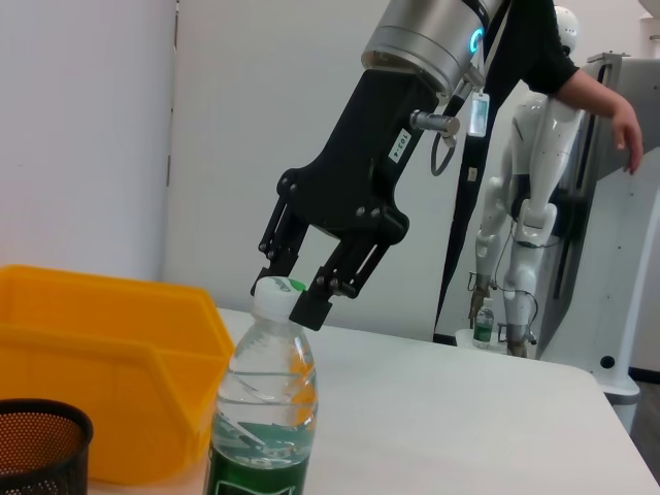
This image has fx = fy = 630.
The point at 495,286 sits 2.3 metres from the camera.
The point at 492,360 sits 0.8 metres from the camera.
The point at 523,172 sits 2.0 metres from the camera.
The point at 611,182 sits 1.9 metres from the camera.
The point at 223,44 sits 0.9 metres from the camera.
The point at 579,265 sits 2.0 metres from the camera.
